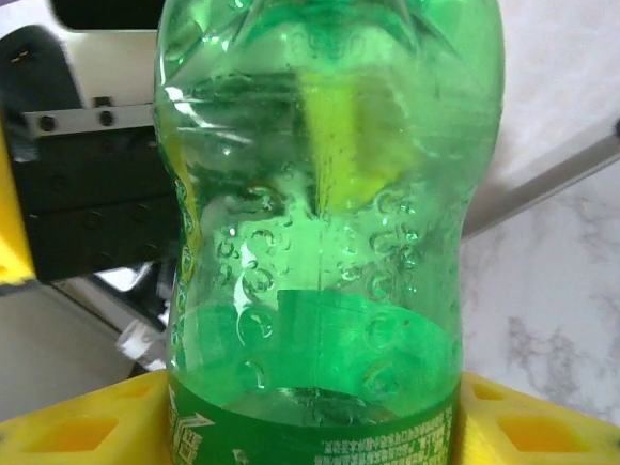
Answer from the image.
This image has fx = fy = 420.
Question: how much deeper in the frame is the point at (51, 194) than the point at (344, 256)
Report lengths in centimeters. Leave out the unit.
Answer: 7.4

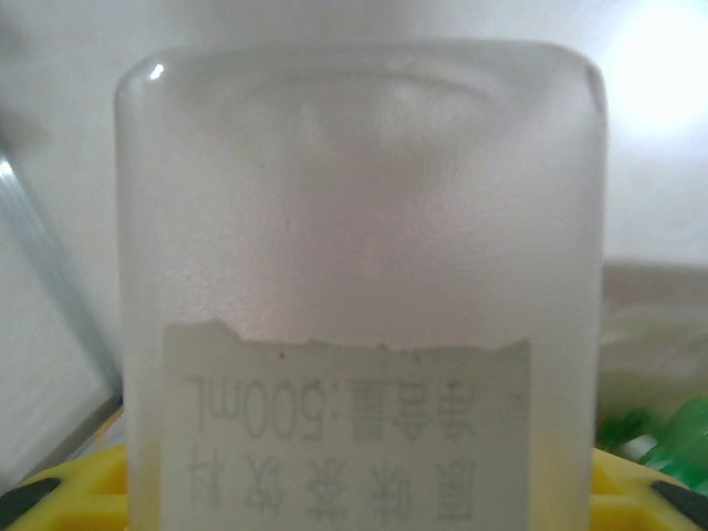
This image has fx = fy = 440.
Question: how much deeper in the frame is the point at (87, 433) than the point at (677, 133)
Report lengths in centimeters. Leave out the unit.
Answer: 46.8

